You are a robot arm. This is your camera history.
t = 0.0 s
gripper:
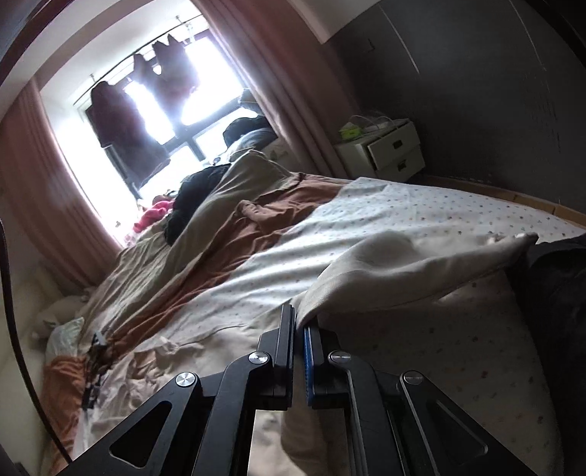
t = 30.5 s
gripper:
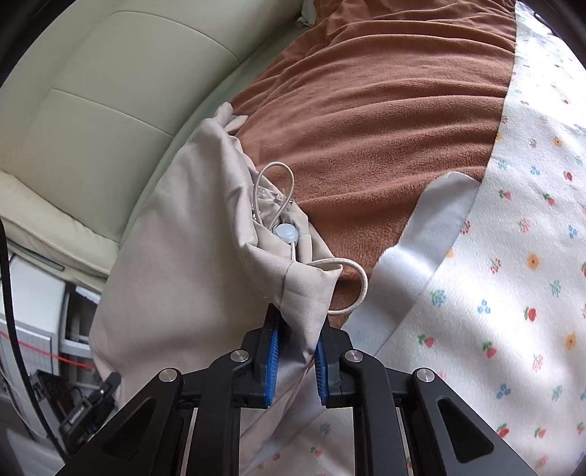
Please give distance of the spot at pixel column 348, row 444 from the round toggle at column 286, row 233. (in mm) Roughly 116 mm
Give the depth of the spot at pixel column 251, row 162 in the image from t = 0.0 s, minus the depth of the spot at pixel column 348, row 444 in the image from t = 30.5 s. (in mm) 962 mm
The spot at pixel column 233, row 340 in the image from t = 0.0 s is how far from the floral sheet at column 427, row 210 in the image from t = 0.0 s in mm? Roughly 427 mm
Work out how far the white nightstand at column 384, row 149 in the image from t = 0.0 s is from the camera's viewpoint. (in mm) Roughly 1125 mm
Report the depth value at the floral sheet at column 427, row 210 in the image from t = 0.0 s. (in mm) Roughly 392 mm
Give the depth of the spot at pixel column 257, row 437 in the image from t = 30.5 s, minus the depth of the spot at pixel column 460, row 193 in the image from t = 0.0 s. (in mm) -288 mm
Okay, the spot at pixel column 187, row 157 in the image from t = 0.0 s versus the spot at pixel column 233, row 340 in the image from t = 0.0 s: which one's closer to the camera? The spot at pixel column 233, row 340 in the image from t = 0.0 s
